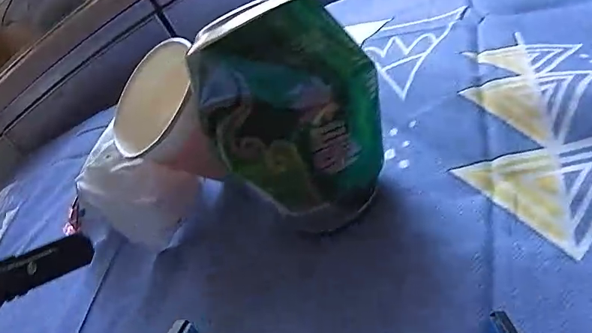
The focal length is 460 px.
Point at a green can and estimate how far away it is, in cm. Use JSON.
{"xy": [285, 87], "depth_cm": 18.8}
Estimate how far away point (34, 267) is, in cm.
18.8
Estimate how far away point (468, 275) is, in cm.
17.9
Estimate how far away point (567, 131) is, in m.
0.187
